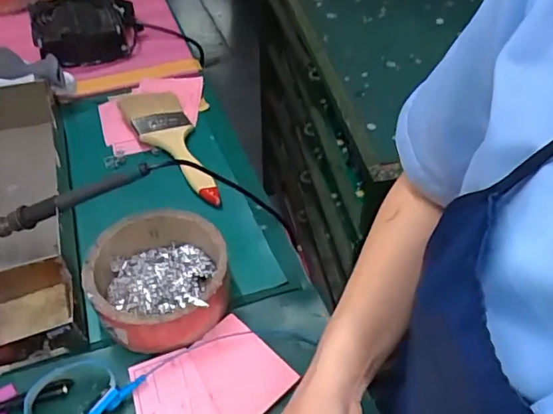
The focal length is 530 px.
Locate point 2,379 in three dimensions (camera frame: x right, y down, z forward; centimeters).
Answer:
(-22.7, 14.3, 43.8)

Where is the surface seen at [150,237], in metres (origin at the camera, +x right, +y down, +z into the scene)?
(-0.123, 0.030, 0.515)

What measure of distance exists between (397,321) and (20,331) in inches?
11.75

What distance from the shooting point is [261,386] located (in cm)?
43.4

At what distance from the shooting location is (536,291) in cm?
19.7

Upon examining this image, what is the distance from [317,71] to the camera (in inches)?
35.26

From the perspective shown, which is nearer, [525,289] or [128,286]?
[525,289]

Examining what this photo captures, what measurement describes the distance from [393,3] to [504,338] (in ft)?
2.992

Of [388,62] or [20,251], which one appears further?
[388,62]

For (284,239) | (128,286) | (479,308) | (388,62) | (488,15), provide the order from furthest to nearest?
1. (388,62)
2. (284,239)
3. (128,286)
4. (488,15)
5. (479,308)

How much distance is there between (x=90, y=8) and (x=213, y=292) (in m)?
0.505

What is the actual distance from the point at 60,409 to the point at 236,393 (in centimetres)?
14.2

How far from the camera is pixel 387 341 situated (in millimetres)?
355

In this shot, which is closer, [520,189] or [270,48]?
[520,189]

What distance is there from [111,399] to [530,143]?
1.171 feet

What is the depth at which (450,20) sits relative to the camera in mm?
965

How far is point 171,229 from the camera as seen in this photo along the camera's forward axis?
0.514 meters

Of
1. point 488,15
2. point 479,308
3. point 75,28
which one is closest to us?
point 479,308

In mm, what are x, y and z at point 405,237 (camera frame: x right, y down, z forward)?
(89, 21, 363)

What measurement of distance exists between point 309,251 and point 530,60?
0.930 m

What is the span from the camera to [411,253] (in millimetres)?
358

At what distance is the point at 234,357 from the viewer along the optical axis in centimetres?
44.7

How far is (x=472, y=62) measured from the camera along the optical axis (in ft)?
0.934
